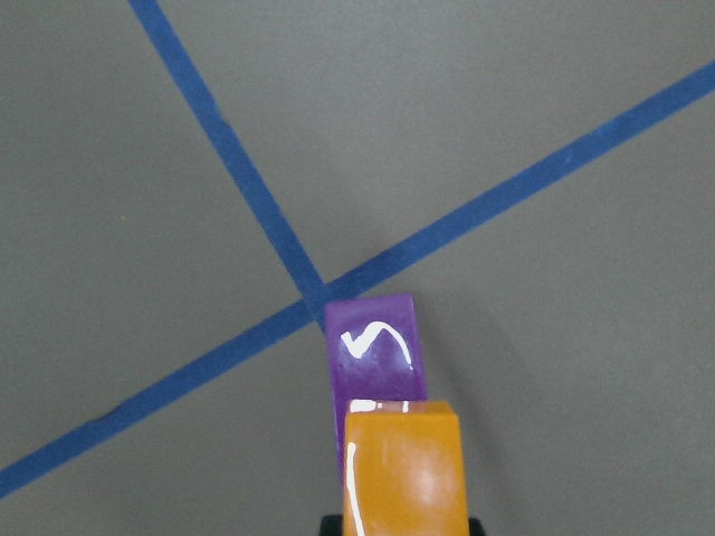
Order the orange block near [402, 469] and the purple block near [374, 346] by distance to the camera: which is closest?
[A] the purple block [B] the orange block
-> [B]
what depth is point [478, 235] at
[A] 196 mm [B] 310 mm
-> [A]
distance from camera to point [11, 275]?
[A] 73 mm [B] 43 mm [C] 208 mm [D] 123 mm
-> [C]
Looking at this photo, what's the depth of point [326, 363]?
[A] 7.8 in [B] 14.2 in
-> [A]
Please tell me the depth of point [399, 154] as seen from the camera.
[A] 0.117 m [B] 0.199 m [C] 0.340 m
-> [B]
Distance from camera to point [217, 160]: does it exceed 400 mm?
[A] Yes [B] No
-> [B]
